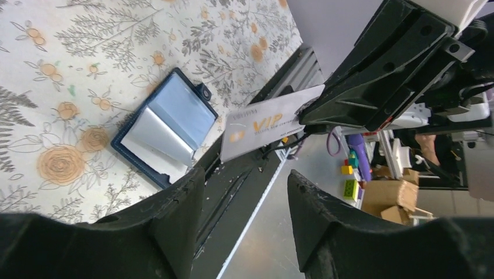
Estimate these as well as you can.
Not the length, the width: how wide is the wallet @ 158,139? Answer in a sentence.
It's about 0.097 meters across.
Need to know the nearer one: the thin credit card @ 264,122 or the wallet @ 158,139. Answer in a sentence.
The closer one is the thin credit card.
